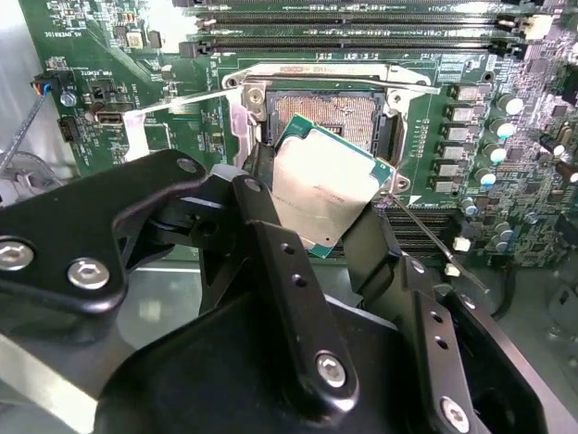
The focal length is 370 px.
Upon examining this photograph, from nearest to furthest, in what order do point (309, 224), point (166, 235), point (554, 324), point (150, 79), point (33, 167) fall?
point (166, 235)
point (309, 224)
point (150, 79)
point (554, 324)
point (33, 167)

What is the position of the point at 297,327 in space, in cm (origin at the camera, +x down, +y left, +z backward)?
(2.0, -0.2, -6.6)

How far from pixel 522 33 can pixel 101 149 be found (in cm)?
21.7

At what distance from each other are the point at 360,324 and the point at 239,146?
0.140m

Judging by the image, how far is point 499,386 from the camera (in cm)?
9.2

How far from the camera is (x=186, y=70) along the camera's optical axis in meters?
0.181

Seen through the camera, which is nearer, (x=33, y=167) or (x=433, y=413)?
(x=433, y=413)

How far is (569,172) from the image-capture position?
194mm

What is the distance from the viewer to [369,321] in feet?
0.293

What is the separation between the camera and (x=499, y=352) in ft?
0.314

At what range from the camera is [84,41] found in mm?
175

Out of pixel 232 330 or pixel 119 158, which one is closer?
pixel 232 330

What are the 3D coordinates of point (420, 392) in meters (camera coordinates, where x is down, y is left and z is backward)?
(0.034, -0.025, -0.070)

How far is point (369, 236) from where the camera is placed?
0.142 meters

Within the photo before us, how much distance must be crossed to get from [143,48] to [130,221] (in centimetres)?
13.0

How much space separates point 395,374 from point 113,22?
0.188 m

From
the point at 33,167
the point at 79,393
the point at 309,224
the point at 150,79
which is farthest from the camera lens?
the point at 33,167

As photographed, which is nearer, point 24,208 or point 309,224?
point 24,208

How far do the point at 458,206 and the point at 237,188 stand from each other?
6.37 inches

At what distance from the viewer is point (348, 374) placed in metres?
0.063

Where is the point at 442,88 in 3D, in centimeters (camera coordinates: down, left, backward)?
(-6.4, -7.6, -18.1)

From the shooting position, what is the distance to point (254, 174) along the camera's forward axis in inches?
4.89

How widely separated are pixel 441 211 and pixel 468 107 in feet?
0.212
